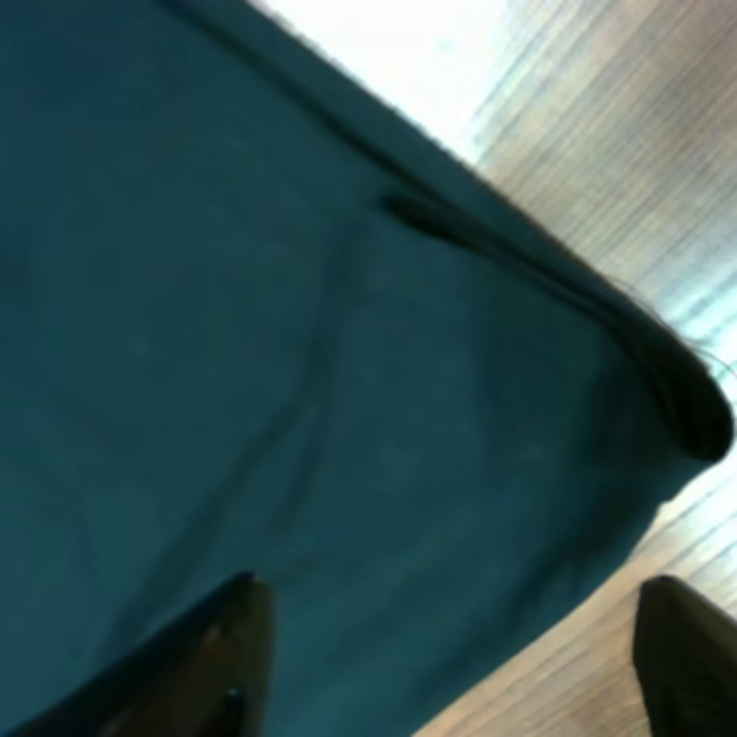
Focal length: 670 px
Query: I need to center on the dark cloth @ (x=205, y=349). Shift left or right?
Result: Left
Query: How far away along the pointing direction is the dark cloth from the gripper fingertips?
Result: 12.7 cm
